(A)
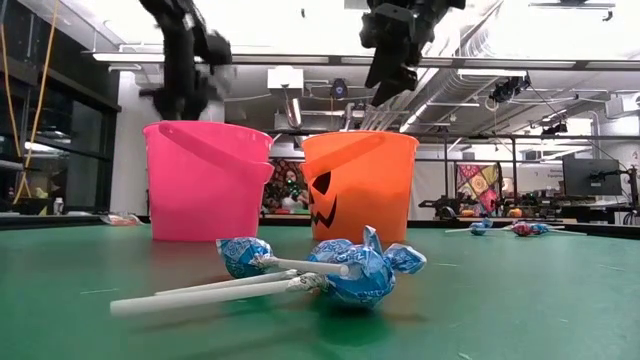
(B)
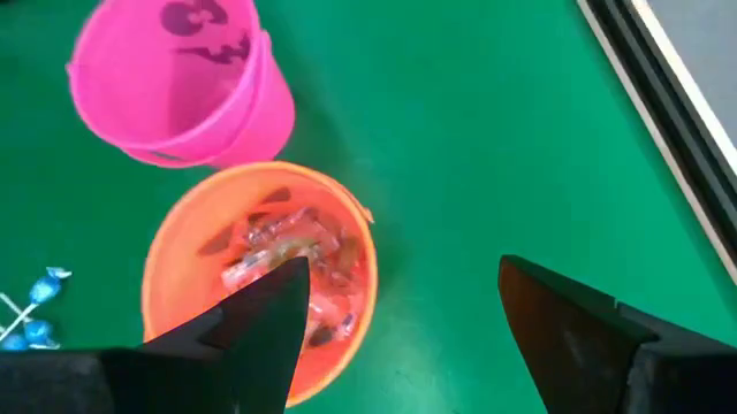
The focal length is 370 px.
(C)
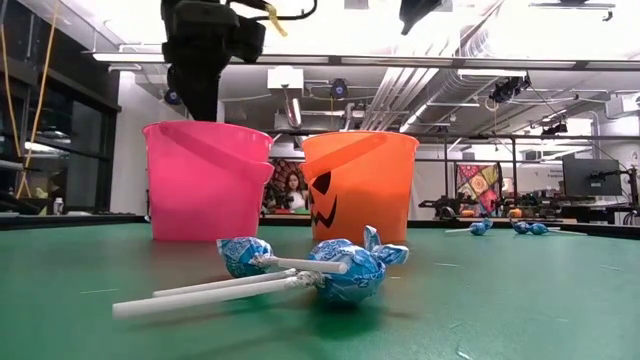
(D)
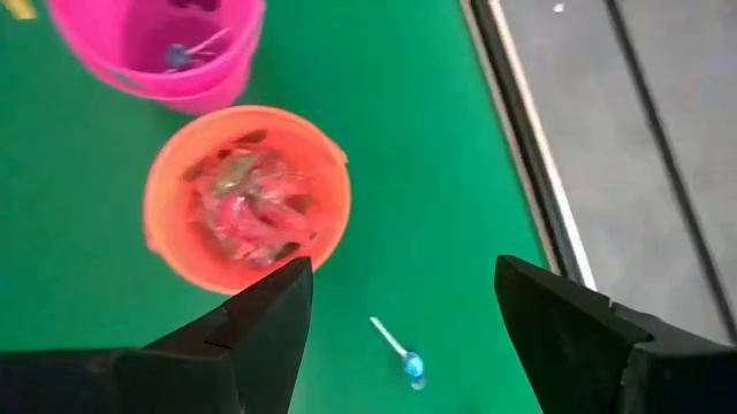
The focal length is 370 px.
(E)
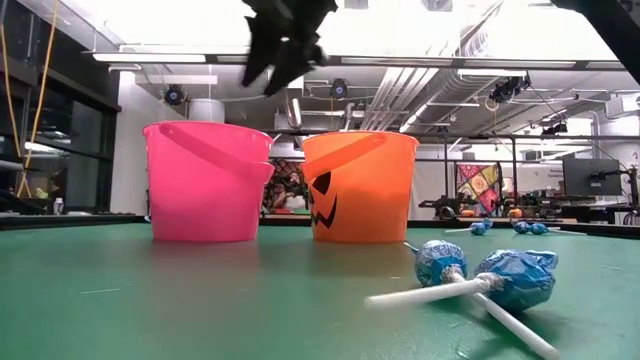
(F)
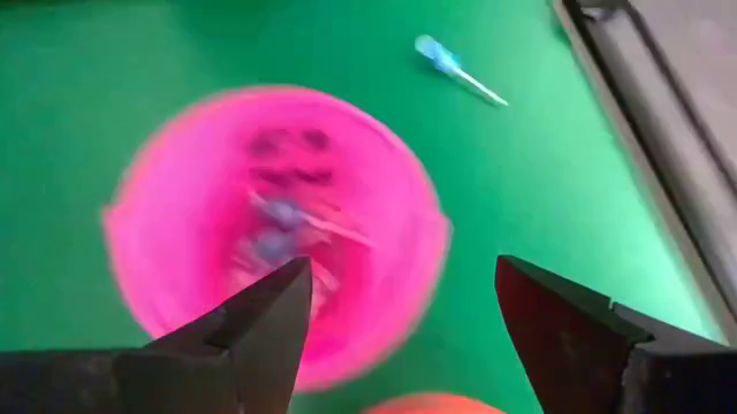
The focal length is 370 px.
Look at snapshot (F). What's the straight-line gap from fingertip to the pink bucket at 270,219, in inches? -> Approximately 7.0 inches
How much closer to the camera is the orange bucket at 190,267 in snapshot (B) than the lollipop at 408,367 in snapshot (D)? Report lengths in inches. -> 5.4 inches
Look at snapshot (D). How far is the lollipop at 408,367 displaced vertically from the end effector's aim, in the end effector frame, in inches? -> Down: 9.7 inches
